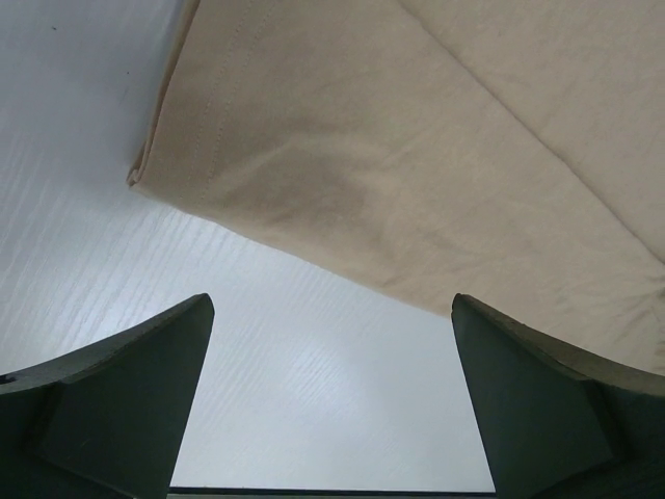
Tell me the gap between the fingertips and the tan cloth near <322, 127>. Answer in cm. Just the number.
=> 7.9
